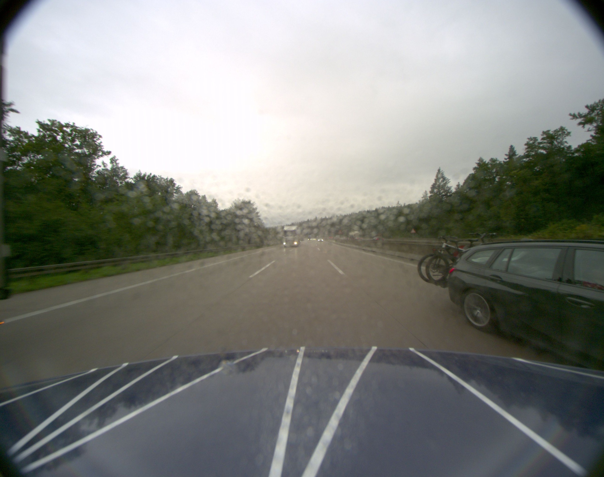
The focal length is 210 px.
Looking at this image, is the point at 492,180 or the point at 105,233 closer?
the point at 105,233

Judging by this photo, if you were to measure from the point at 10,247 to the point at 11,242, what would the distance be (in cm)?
9

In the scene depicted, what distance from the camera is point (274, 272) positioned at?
1035 cm

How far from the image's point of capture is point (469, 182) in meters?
77.4

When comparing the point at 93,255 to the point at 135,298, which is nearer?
the point at 135,298

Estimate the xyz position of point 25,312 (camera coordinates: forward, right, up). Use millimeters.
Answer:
(5525, -7218, -1866)

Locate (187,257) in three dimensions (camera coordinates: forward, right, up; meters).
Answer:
(17.76, -9.73, -1.42)

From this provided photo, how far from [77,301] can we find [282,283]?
608 cm

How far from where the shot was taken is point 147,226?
1969 centimetres

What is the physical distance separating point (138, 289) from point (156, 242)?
15.0m

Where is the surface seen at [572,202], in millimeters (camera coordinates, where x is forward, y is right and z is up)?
(65681, 83290, 11916)

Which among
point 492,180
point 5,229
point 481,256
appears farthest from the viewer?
point 492,180

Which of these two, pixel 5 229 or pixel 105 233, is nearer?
pixel 5 229

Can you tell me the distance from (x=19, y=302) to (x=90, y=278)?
9448mm

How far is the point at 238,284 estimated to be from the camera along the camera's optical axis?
7.93 meters

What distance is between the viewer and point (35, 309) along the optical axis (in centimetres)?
551

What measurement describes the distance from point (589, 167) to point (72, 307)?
343 ft

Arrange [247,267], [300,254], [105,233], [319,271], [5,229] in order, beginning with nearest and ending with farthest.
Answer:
[5,229], [319,271], [247,267], [105,233], [300,254]

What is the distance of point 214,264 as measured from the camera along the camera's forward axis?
47.6ft

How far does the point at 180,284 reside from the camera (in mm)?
8213

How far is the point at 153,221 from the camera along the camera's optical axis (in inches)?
809

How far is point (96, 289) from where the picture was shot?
7.79m

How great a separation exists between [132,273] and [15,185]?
10.7 meters
